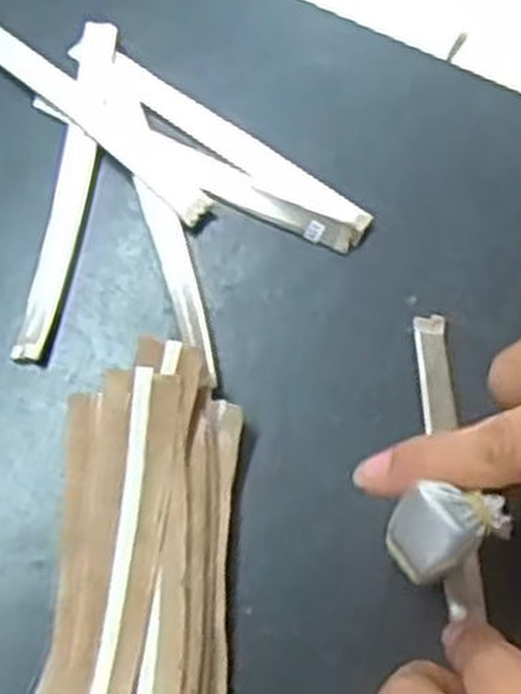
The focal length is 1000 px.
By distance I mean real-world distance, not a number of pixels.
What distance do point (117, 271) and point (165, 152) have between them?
0.148 ft

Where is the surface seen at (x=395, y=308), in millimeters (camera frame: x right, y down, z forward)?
(45, -13, 336)

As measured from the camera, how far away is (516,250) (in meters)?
0.341

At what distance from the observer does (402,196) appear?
349 mm

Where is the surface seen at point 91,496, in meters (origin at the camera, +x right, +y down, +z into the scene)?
(-0.052, 0.047, 0.315)

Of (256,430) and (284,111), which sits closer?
(256,430)

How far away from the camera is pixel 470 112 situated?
35.6 cm

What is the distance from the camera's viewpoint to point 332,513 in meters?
0.314

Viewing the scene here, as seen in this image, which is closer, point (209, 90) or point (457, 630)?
point (457, 630)

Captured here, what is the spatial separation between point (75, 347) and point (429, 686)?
0.164m

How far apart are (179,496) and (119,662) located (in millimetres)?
52

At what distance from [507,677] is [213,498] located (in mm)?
106

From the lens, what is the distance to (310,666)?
30.2cm

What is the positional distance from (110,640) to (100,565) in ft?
0.076

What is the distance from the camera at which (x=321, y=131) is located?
359mm

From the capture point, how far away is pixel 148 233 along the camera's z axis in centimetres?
35.0

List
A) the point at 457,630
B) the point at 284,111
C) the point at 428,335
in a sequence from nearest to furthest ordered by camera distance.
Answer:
the point at 457,630 < the point at 428,335 < the point at 284,111

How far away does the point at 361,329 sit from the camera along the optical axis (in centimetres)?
33.4

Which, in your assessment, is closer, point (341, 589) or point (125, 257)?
point (341, 589)

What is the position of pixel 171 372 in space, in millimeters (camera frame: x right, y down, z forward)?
(-27, 8, 315)

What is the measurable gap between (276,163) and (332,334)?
0.064 m

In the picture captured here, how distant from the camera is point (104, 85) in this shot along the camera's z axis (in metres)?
0.365

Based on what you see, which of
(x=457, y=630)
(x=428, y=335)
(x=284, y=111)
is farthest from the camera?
(x=284, y=111)
